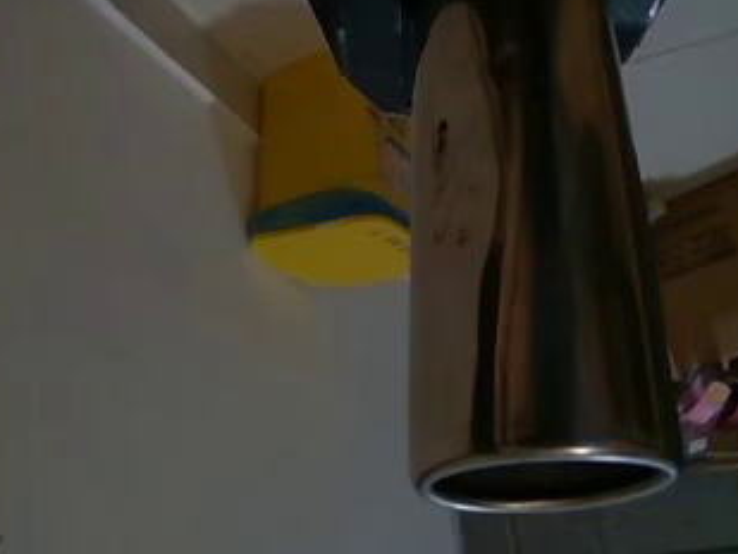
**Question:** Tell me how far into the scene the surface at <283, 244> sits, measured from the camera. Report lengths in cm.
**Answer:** 115.3 cm.

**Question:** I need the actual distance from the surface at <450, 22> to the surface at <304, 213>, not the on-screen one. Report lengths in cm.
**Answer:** 105.7 cm.

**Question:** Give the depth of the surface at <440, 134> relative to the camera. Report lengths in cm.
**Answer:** 7.0 cm.

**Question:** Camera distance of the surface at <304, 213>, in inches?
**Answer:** 44.3 in.

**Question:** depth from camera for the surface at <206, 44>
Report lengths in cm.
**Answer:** 114.5 cm.

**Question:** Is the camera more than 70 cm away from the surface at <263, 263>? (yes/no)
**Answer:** Yes.

